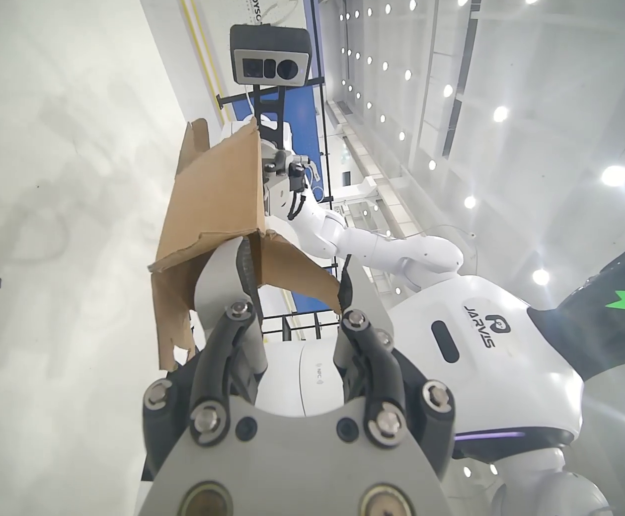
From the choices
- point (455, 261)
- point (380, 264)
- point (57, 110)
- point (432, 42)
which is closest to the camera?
point (57, 110)

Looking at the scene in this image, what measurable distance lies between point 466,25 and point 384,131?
2.853m

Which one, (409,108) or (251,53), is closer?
(251,53)

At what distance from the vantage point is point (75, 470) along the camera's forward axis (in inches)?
7.15

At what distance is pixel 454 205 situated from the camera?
489.0cm

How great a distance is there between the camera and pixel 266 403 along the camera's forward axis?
412 mm

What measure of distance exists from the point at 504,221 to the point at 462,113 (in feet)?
6.728

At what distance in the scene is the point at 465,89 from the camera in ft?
13.294

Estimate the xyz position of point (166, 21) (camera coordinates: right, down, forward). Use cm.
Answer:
(-112.3, -183.2, 164.5)

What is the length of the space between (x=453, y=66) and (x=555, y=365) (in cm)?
558.8

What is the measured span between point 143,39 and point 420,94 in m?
6.047

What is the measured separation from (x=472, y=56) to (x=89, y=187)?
218.16 inches

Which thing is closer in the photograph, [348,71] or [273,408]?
[273,408]

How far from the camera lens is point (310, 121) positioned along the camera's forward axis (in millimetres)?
2710

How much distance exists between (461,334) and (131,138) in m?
0.586

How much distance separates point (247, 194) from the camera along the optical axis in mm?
122

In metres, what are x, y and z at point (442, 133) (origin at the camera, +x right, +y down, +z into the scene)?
(2.603, -2.471, 4.779)

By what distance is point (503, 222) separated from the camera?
400.9 cm

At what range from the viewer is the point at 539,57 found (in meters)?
2.905

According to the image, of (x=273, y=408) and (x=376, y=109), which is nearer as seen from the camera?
(x=273, y=408)

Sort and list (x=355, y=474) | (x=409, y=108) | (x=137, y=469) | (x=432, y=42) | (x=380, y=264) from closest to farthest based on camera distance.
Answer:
(x=355, y=474)
(x=137, y=469)
(x=380, y=264)
(x=432, y=42)
(x=409, y=108)

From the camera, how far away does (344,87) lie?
7.023 m

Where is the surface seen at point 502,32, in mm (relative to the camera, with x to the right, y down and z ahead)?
(2761, -3272, 3223)
